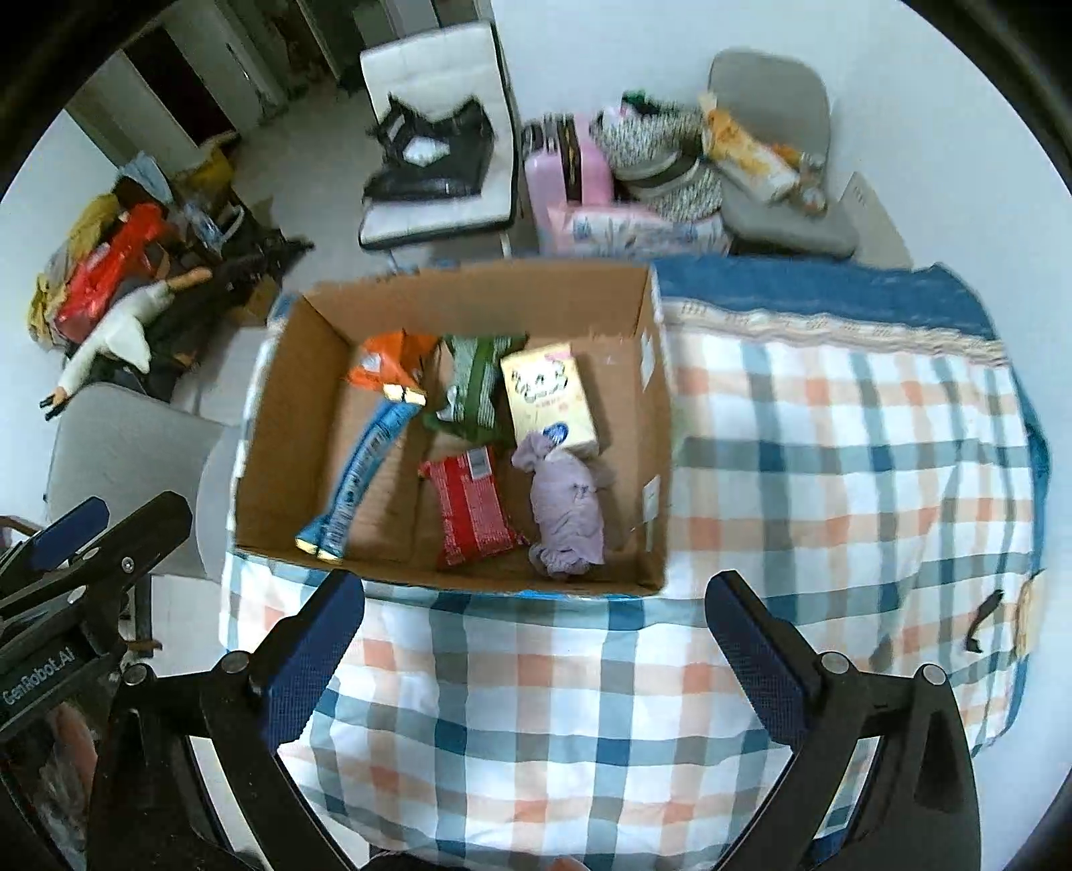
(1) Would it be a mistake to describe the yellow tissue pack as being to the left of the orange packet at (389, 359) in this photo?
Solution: yes
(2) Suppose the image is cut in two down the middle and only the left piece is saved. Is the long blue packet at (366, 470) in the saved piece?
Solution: yes
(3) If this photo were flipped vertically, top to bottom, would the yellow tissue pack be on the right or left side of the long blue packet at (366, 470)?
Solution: right
